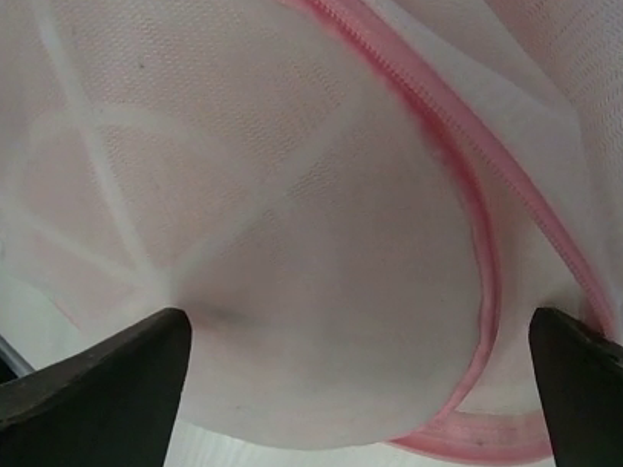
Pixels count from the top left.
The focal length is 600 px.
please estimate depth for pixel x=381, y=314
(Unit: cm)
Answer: 13.5 cm
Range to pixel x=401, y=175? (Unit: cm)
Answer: 11.7 cm
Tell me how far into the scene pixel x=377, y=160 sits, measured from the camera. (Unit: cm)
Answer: 11.7 cm
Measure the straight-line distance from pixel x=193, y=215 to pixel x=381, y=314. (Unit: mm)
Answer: 48 mm
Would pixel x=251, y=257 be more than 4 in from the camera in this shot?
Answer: yes
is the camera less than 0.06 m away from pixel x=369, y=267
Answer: no
